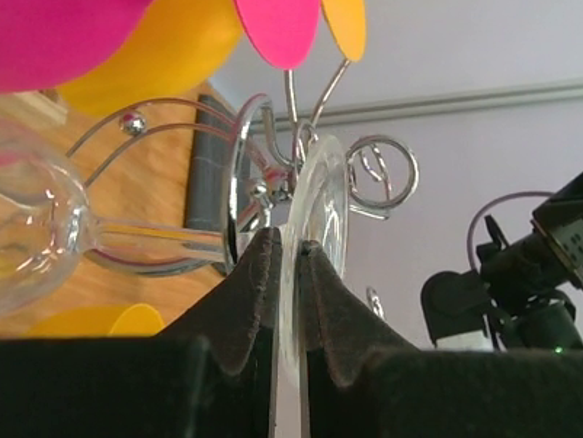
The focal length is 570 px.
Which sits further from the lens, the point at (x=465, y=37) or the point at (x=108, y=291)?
the point at (x=465, y=37)

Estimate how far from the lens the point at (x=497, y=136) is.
981 millimeters

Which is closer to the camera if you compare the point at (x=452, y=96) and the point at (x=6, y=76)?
the point at (x=6, y=76)

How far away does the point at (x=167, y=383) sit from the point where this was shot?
34 millimeters

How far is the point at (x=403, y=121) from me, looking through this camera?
1040 millimeters

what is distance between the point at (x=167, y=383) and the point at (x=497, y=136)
1027 millimeters

